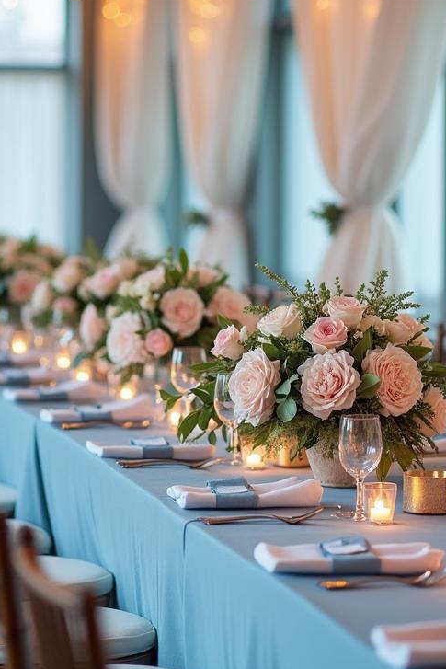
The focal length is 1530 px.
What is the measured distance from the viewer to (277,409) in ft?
11.2

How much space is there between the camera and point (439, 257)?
26.4ft

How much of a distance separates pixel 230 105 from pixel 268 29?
1.80 feet

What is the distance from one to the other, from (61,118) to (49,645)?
1147 centimetres

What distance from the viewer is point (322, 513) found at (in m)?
3.23

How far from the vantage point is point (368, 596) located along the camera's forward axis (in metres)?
2.53

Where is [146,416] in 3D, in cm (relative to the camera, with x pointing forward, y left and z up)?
(469, 23, -25)

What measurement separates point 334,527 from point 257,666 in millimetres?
446

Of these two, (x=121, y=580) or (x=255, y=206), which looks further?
(x=255, y=206)

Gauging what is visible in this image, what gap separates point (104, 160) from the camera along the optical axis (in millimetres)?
12615

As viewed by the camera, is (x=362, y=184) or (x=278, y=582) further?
(x=362, y=184)

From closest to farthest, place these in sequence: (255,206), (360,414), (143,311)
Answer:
(360,414), (143,311), (255,206)

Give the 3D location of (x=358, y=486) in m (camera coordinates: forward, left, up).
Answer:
(3.15, -0.28, -0.31)

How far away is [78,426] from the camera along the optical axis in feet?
14.9

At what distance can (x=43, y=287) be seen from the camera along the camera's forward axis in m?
6.29

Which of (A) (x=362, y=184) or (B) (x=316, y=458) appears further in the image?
(A) (x=362, y=184)

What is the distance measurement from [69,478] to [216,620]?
1.40m

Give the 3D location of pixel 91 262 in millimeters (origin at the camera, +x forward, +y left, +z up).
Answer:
(6247, 535, 293)

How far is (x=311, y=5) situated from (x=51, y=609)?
6.45m

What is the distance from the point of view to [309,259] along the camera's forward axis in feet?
32.9

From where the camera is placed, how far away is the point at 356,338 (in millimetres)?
3401

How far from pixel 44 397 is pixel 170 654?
2026mm

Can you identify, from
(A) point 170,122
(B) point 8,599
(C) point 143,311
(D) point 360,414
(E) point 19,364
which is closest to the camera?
(B) point 8,599
